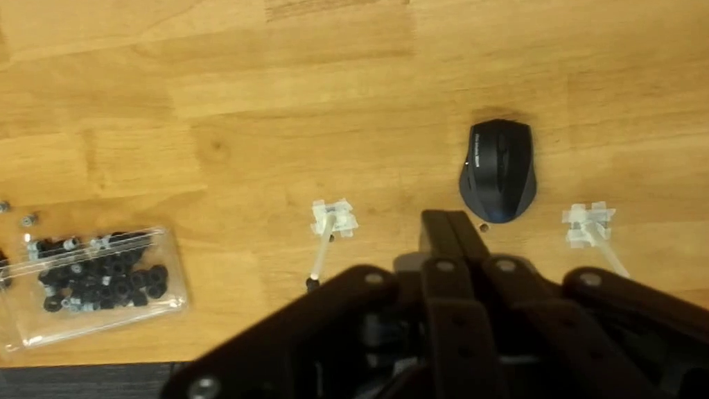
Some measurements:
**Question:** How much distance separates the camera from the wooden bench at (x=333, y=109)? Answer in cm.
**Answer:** 49.3

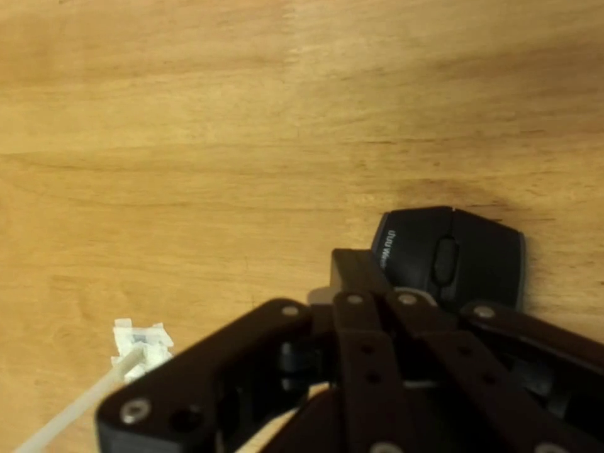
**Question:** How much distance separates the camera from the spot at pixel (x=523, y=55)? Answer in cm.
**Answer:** 18.7

